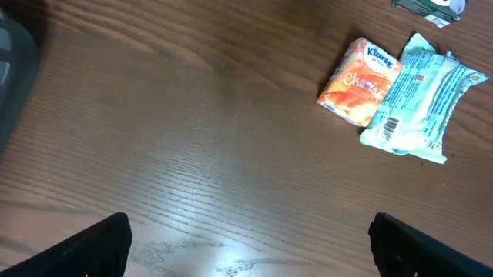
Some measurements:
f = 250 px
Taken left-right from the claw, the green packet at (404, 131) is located sixteen centimetres to the right.
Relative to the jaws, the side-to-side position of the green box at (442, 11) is twenty centimetres to the right.
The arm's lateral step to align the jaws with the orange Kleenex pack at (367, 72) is twelve centimetres to the right.
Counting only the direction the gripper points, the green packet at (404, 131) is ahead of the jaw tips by sixteen centimetres.
